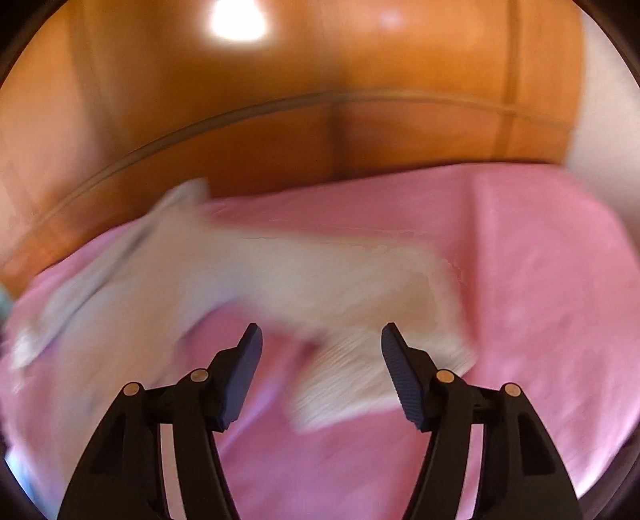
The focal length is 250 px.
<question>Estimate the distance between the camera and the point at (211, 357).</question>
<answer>0.205 metres</answer>
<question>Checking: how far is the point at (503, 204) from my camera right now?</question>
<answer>0.283 metres</answer>
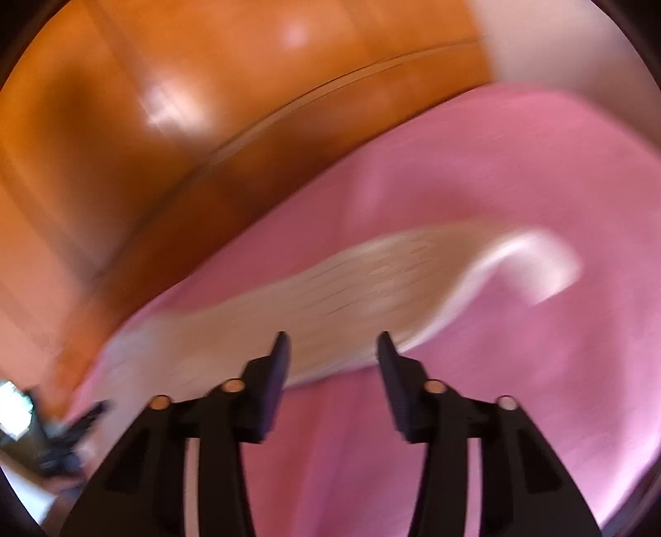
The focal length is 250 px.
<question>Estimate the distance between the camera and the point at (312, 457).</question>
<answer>0.149 metres</answer>
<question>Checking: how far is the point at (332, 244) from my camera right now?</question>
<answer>0.284 metres</answer>
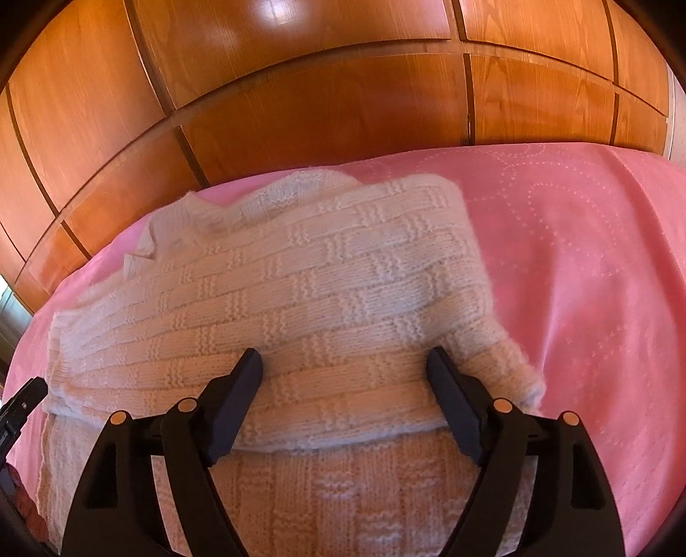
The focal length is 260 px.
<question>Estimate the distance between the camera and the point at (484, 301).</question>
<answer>0.098 metres</answer>
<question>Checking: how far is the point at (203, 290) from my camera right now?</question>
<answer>0.144 metres</answer>
